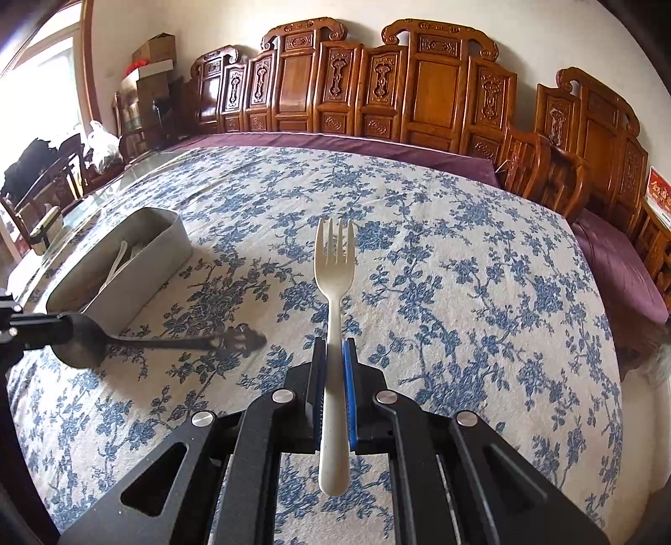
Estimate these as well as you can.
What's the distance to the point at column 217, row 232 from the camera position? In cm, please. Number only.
32.0
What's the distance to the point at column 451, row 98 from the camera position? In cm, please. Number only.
79.4
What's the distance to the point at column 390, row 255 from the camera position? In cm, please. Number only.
27.7
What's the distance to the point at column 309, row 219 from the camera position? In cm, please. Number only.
33.2
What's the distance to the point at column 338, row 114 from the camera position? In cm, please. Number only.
104.1
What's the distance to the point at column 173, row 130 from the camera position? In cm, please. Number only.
135.8
